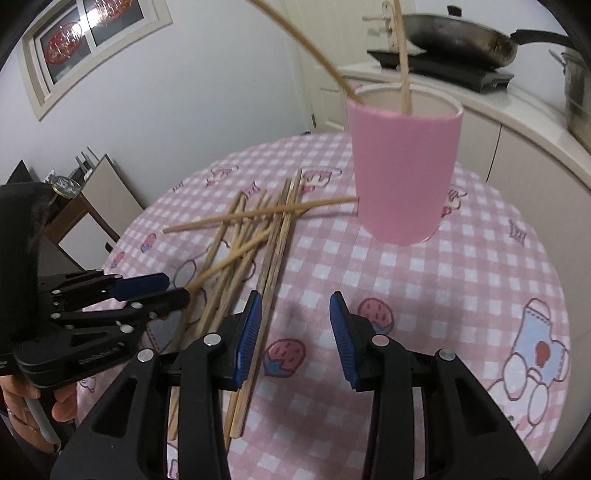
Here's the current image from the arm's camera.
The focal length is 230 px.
[request] How far is pixel (435, 204) located from the pink cup located at (403, 174), in centimetres?
[reply] 4.1 centimeters.
[request] How far is the checked worktop located at (462, 295) located from pixel (424, 190), in centimetres?
[reply] 7.9 centimeters.
[request] How far is pixel (233, 358) located from pixel (247, 96), in centimetres?
[reply] 150.8 centimeters.
